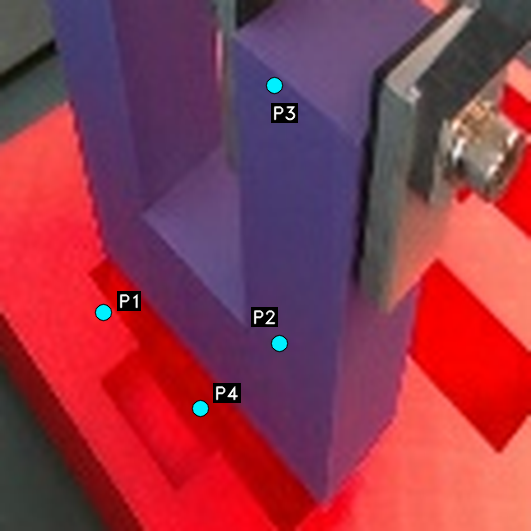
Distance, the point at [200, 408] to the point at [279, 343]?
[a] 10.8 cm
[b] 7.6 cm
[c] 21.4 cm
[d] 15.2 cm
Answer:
[a]
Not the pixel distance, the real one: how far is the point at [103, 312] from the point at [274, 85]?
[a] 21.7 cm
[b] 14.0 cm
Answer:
[b]
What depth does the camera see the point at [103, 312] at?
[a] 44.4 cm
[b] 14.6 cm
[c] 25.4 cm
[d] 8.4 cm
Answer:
[c]
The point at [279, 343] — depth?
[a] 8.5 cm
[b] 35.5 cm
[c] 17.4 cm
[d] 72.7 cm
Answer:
[c]
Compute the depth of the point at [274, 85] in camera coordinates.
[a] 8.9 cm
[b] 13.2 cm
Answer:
[b]
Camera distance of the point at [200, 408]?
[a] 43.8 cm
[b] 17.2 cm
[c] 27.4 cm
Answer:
[c]
